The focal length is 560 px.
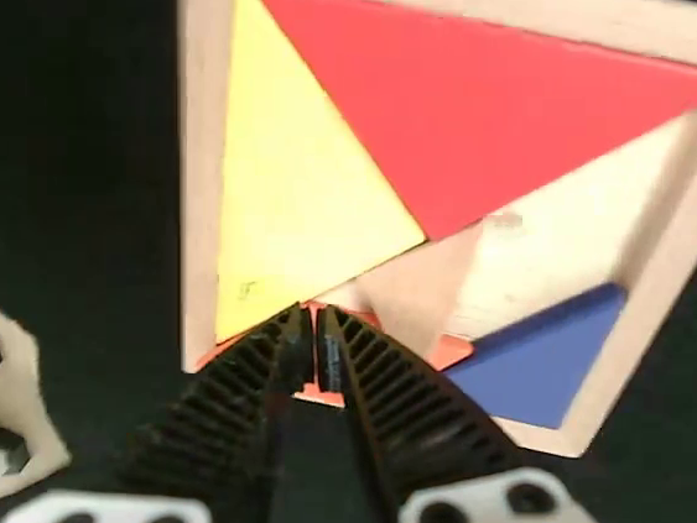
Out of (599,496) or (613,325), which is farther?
(599,496)

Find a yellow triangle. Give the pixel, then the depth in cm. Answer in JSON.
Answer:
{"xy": [291, 194], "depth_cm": 13.6}

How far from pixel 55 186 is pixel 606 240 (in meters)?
0.14

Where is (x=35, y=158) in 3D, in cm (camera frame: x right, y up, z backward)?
(-7.9, 2.6, -14.3)

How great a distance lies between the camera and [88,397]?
0.19 metres

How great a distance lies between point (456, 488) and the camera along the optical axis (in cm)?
7.9

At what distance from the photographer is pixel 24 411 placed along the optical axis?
0.19m

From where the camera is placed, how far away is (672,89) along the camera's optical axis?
113 millimetres

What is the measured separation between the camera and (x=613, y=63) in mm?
111

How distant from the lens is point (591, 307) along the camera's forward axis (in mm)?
142

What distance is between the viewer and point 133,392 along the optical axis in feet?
0.60

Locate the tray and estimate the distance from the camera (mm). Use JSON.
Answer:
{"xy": [196, 144], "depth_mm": 132}

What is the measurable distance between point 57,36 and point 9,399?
5.01 inches

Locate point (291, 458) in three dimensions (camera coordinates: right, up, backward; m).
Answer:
(-0.019, -0.066, -0.192)

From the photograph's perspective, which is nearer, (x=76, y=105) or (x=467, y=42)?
(x=467, y=42)

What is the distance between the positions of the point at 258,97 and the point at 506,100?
5.4 cm

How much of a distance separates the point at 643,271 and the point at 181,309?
0.407 ft

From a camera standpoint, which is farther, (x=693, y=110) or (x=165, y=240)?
(x=165, y=240)

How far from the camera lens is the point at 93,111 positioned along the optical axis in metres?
0.13

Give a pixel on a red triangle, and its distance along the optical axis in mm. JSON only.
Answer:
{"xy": [488, 108], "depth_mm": 117}
